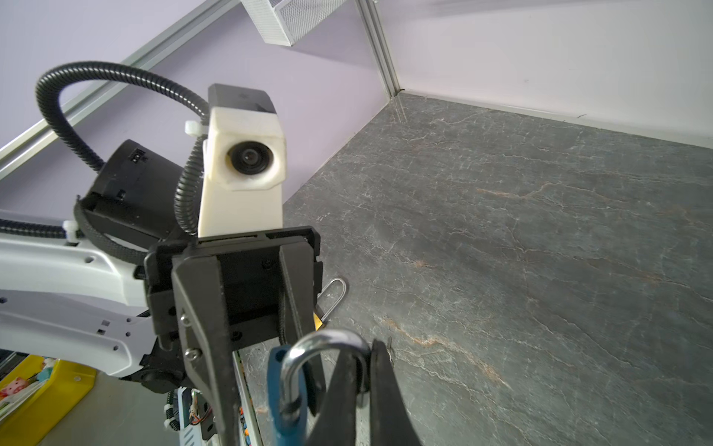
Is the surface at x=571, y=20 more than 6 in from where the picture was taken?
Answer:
yes
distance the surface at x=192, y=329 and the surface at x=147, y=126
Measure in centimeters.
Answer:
56.5
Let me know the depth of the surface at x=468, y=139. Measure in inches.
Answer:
21.0
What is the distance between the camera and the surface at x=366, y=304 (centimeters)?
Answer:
41.8
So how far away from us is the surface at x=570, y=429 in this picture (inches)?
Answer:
9.8
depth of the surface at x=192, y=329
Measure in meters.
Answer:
0.131
